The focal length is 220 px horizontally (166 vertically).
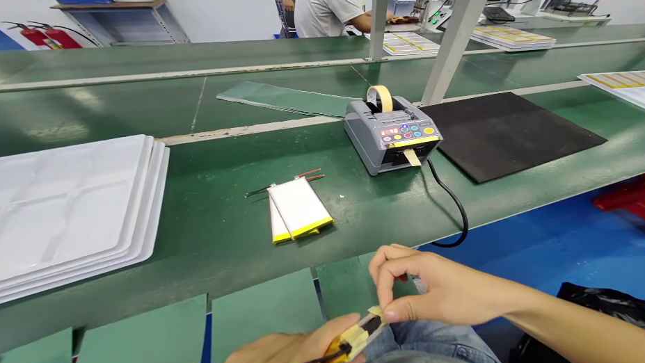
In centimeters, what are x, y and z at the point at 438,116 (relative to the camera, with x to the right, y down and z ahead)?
(30.9, -23.0, 51.6)

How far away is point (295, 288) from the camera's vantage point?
13.03 inches

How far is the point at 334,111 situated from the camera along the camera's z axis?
552 millimetres

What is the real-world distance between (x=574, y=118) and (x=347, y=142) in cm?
66.8

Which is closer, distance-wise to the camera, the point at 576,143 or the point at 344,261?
the point at 344,261

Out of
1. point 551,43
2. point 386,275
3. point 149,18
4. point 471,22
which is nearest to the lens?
point 386,275

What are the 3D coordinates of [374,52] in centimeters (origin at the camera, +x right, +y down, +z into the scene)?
(19.5, -67.0, 74.4)

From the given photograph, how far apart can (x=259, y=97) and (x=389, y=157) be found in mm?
495

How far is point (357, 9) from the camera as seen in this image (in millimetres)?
959

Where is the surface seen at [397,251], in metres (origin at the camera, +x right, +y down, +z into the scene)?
(0.082, 0.100, 0.245)

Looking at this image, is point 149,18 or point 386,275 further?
point 149,18

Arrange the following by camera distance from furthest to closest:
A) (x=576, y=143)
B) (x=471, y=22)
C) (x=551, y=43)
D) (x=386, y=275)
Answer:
(x=551, y=43), (x=576, y=143), (x=471, y=22), (x=386, y=275)

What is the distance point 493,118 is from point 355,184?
0.460m

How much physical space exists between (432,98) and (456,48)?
0.547 feet

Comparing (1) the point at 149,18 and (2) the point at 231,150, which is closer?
(2) the point at 231,150

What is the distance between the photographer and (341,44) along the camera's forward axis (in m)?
1.118

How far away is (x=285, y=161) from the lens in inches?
18.64

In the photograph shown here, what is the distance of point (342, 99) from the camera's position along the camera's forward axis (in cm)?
57.1

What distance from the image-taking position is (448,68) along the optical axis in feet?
1.393

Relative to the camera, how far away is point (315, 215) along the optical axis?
13.43 inches

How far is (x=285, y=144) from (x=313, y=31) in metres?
1.166

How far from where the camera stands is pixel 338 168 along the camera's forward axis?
0.444m

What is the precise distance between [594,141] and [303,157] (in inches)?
28.68
